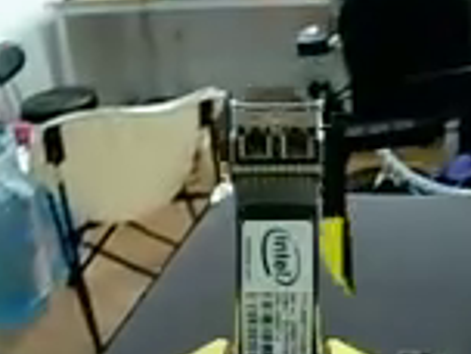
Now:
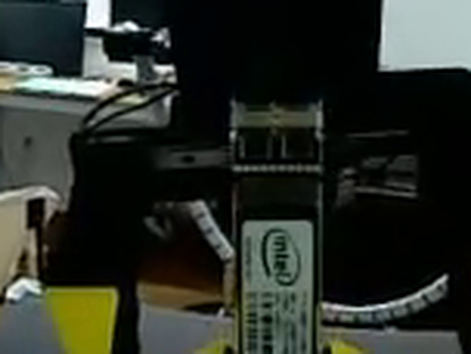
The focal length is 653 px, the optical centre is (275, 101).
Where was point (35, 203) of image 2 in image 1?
[206, 104]
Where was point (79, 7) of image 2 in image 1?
out of view
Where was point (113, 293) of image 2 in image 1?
[337, 217]
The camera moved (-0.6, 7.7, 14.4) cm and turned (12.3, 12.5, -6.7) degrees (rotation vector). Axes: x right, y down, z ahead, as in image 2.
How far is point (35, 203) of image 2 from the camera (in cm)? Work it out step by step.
Match in image 1: (206, 104)
Lens distortion: too large to triangulate
Depth by eye ≈ 132.5 cm
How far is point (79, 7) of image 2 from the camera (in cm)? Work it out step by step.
Match in image 1: out of view, so can't triangulate
Depth by eye ≈ 294.5 cm
